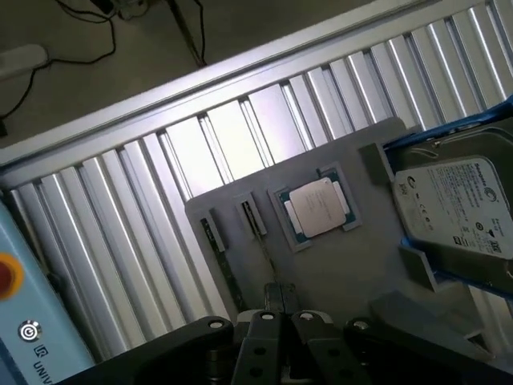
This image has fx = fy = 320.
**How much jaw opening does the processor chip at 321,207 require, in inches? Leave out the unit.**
1.5

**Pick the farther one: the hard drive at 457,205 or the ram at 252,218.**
ram

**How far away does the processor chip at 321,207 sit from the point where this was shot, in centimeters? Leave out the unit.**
26.3

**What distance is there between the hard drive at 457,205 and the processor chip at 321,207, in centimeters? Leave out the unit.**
9.9

